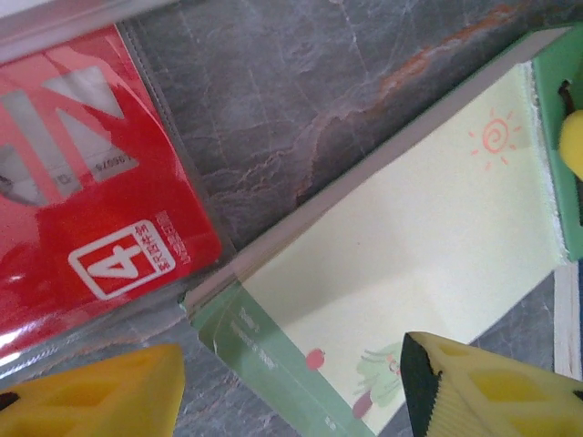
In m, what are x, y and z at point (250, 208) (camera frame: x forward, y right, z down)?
(0.109, -0.011, -0.003)

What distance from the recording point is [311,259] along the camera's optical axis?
0.102 meters

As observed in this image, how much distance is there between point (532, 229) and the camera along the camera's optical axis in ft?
0.433

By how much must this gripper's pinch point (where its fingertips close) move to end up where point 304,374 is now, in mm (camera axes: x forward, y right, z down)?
(17, 4, 13)

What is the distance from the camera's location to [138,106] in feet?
0.277

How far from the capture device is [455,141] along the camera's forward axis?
10.6 centimetres

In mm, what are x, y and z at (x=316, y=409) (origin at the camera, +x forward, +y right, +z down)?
(117, 10, 62)

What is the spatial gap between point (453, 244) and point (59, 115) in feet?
0.391

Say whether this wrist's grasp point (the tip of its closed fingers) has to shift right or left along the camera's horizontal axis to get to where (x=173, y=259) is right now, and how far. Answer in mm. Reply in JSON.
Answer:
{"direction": "left", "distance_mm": 33}

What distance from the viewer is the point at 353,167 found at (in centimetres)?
11.4

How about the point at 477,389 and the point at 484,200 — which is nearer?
the point at 477,389

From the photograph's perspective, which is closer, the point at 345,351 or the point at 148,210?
the point at 148,210

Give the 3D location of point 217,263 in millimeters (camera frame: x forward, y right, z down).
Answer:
(111, -22, 14)

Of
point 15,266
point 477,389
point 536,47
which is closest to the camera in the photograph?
point 477,389

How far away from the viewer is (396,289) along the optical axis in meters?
0.120

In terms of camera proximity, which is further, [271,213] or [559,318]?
[559,318]

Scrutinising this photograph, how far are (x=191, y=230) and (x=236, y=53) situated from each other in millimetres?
48

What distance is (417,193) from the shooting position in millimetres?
109

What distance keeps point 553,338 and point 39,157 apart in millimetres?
244

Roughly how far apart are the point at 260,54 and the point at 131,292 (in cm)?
7.3

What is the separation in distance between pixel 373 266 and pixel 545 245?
0.077m

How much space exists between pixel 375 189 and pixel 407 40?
0.046 metres

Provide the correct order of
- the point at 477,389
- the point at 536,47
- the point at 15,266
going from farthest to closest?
1. the point at 536,47
2. the point at 15,266
3. the point at 477,389

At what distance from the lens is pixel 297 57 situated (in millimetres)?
98

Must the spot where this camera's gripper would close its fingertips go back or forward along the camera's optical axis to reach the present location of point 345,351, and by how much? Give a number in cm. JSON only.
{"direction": "forward", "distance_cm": 2.3}

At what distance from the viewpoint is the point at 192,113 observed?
94 millimetres

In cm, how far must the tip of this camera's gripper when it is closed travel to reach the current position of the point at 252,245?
3.3
